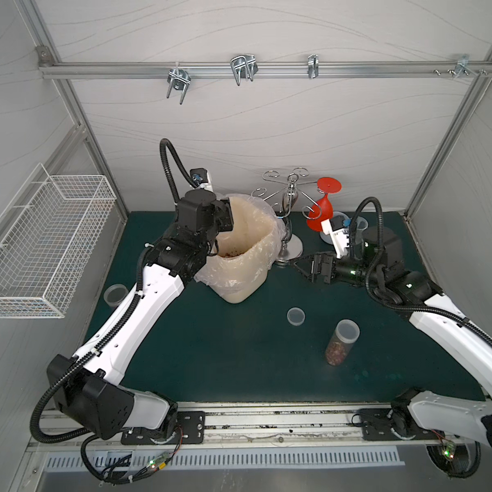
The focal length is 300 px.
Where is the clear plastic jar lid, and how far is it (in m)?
(295, 316), 0.947 m
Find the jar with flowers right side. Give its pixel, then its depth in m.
(347, 331), 0.741 m
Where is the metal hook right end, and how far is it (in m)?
(463, 63), 0.780 m
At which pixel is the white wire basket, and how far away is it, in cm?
(33, 260), 69.8 cm
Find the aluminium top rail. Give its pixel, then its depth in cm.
(46, 70), 79.0 cm
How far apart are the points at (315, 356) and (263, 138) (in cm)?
71.1
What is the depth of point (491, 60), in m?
0.812
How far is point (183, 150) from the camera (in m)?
1.048
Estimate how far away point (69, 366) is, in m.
0.403
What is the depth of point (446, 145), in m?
1.013
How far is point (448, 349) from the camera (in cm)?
48.7
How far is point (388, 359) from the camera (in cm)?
86.5
